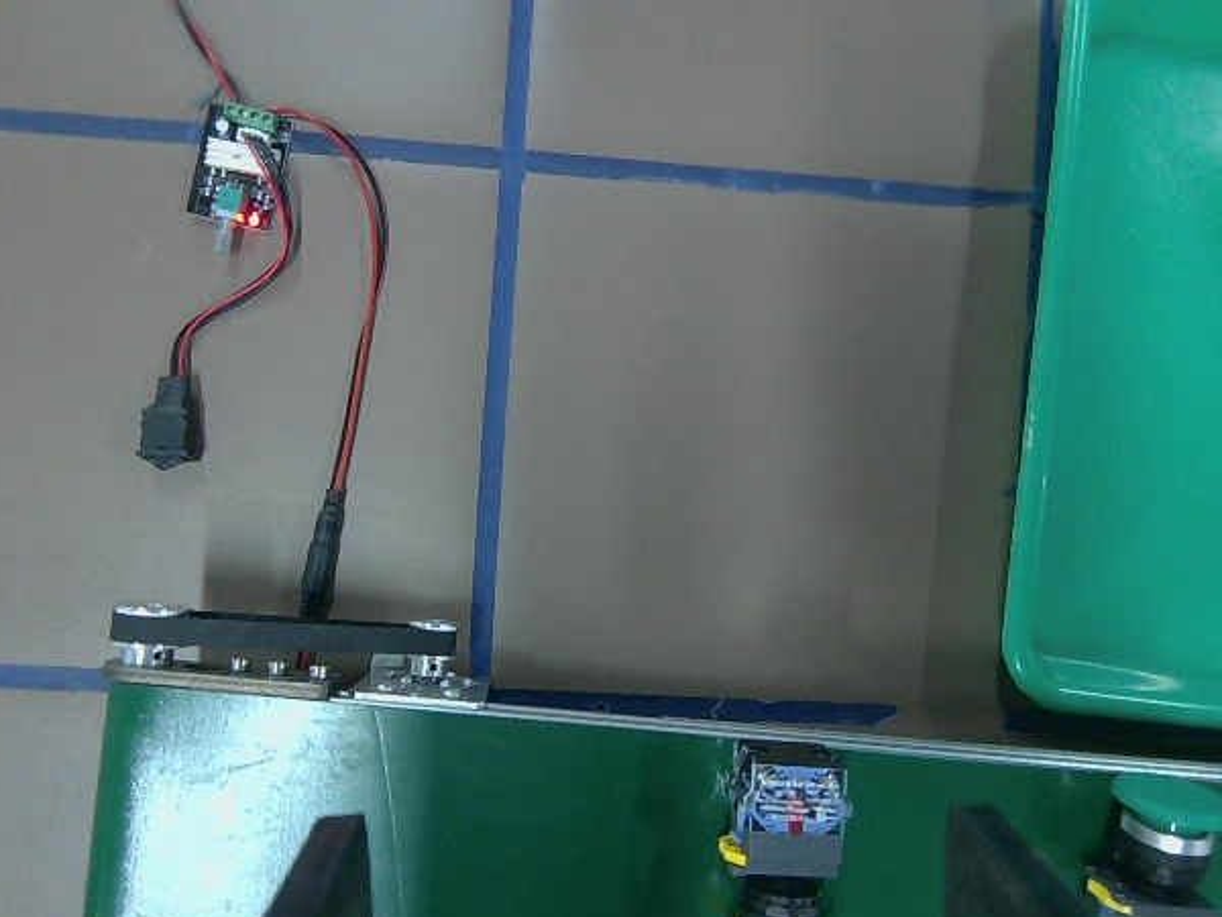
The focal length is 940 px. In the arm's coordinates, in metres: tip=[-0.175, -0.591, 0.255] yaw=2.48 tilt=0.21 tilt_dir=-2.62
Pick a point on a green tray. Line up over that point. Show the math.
Green tray: pixel (1115, 561)
Spot straight below the gripper: (564, 672)
Offset right in the image ≈ 0.250 m
Offset up in the image ≈ 0.043 m
Image right, in the arm's axes = (cos(yaw), sin(yaw)) = (cos(2.48), sin(2.48)) = (-0.789, 0.614)
Image up, in the arm's axes = (-sin(yaw), cos(yaw)) = (-0.614, -0.789)
Move = offset right · image right + offset up · image up = 0.250 · (-0.789, 0.614) + 0.043 · (-0.614, -0.789) = (-0.224, 0.120) m
Goal = tip + move = (-0.175, -0.591) + (-0.224, 0.120) = (-0.399, -0.471) m
Distance to move = √((-0.224)² + 0.120²) = 0.254 m
Lined up to begin with (within 0.02 m)? 0.254 ≥ 0.02, so no
